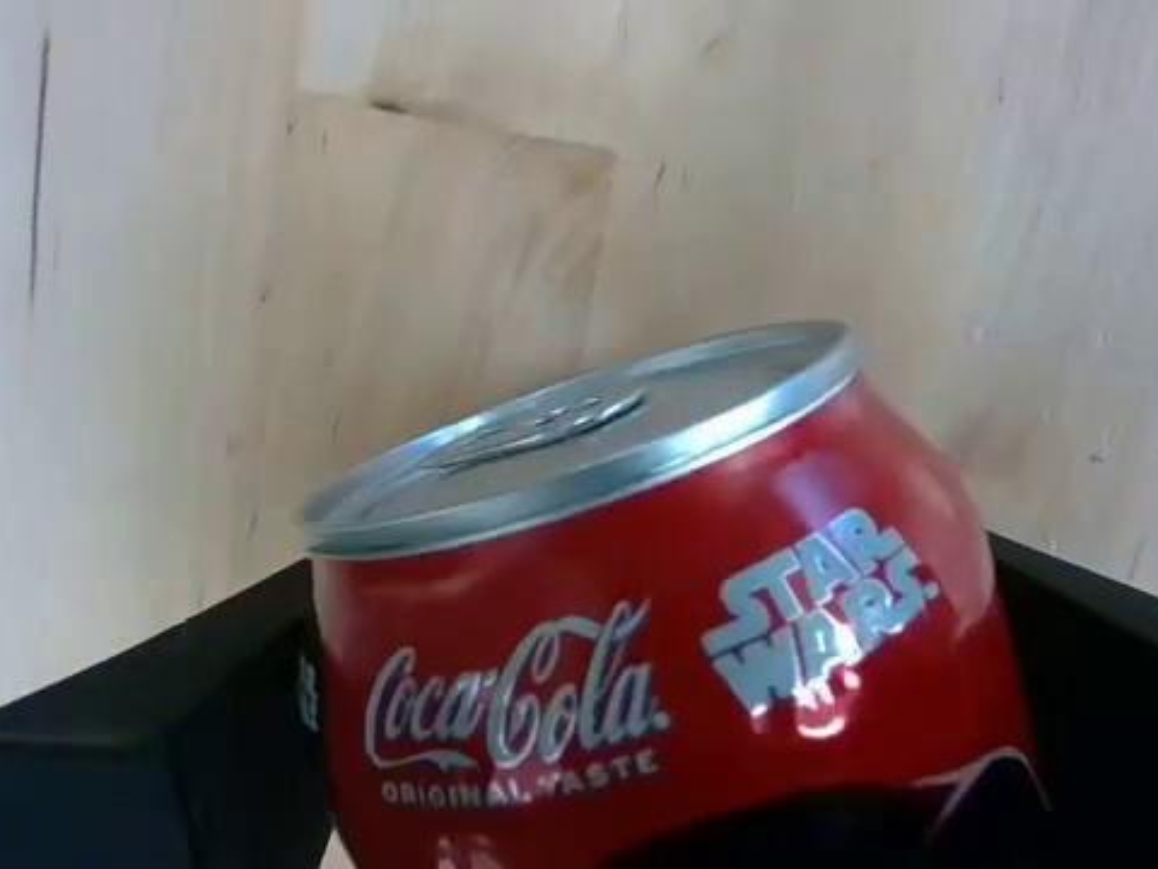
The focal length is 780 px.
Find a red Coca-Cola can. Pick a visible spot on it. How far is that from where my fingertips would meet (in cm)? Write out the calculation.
Where the fingertips would meet: at (691, 562), depth: about 10.9 cm
Red Coca-Cola can: at (662, 604), depth: about 6.0 cm
Forward = object depth - fingertip depth = 6.0 - 10.9 = -4.9 cm
Right of the fingertips: about -0.7 cm
Down from the fingertips: about -0.5 cm
Total distance = sqrt(forward^2 + right^2 + down^2) = sqrt((-4.9)^2 + (-0.7)^2 + (-0.5)^2) = 5.0 cm
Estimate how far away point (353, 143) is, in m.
0.10
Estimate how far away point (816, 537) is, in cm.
6.2
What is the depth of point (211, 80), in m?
0.10
